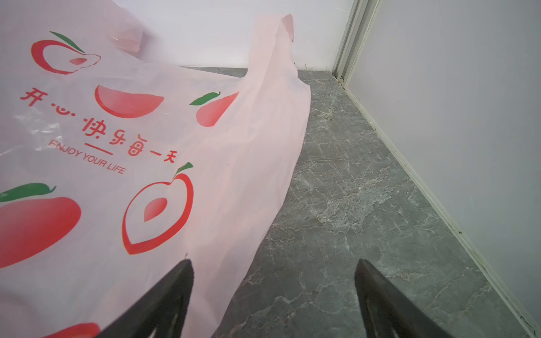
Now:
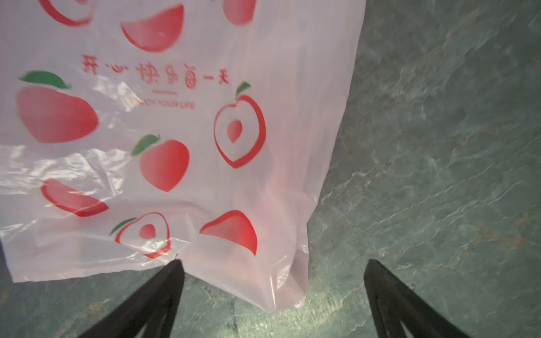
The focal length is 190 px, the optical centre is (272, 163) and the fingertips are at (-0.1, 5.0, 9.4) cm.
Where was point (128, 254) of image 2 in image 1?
out of view
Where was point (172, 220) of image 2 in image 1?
out of view
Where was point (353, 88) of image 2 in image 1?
[288, 204]
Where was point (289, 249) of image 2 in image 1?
out of view
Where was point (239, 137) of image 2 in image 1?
[155, 216]
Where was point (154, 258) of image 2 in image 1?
out of view
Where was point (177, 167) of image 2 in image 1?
[45, 235]
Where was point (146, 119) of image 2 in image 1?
[54, 166]
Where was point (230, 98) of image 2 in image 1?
[168, 176]
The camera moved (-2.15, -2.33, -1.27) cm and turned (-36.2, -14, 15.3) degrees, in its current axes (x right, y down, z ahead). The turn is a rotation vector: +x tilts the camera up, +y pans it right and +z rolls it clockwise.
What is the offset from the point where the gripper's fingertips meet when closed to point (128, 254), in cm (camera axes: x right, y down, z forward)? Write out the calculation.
In image 1: out of view, so can't triangulate
Estimated depth ~ 19.1 cm
Right of the camera ~ -14.6 cm
Down from the camera ~ 8.7 cm
From the fingertips = (right, down, depth) - fingertips = (-14.6, 8.7, 19.1) - (-0.1, 5.0, 9.4) = (-14.5, 3.7, 9.7) cm
Between the fingers? no
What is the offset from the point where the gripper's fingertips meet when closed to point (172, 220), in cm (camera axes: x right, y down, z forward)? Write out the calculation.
In image 1: out of view, so can't triangulate
Estimated depth ~ 19.1 cm
Right of the camera ~ -10.1 cm
Down from the camera ~ 5.4 cm
From the fingertips = (right, down, depth) - fingertips = (-10.1, 5.4, 19.1) - (-0.1, 5.0, 9.4) = (-10.0, 0.4, 9.7) cm
Between the fingers? no
